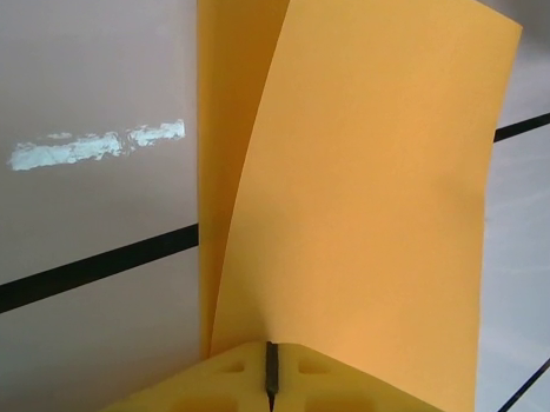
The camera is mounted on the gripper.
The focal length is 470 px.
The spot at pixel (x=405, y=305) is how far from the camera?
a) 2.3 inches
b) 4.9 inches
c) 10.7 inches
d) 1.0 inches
b)
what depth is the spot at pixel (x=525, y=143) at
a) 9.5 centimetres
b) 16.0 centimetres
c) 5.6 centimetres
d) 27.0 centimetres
b)
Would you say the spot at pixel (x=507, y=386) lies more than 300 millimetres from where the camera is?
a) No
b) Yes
a)
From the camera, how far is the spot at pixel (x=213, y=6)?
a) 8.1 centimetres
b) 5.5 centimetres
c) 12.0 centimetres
a)
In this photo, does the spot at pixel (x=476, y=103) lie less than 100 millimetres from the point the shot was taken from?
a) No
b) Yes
a)
